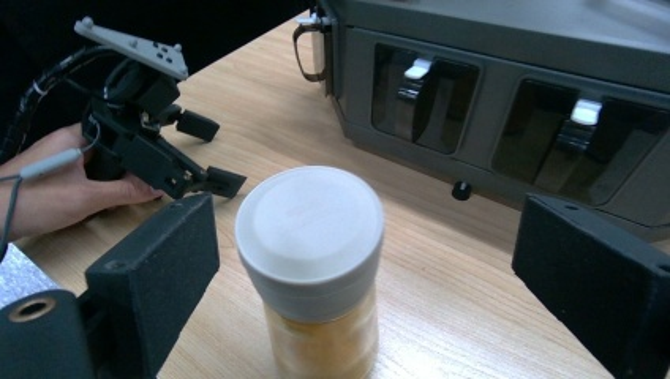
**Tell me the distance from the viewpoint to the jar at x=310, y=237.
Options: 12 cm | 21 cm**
12 cm

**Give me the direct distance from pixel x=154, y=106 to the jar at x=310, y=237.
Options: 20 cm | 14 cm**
20 cm

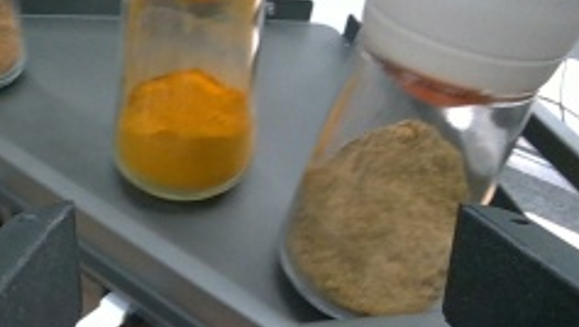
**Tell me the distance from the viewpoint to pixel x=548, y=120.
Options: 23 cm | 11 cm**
23 cm

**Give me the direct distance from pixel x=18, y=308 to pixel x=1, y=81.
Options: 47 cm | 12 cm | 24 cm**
24 cm

